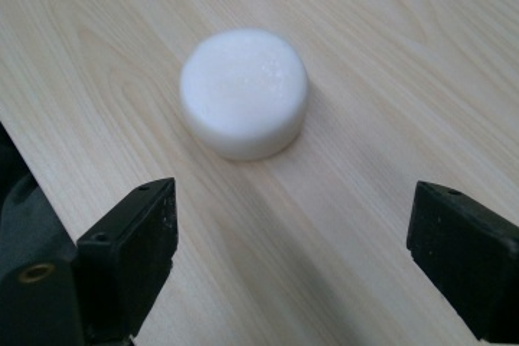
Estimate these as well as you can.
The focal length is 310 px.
Prompt: Camera-to-round white soap at pixel 244,90 range?
Response: Seen from the camera, the round white soap at pixel 244,90 lies at a depth of 15.0 cm.

Prompt: How wide do my fingers need to spread to hold the round white soap at pixel 244,90?
Response: The breadth of the round white soap at pixel 244,90 is about 6.1 cm.

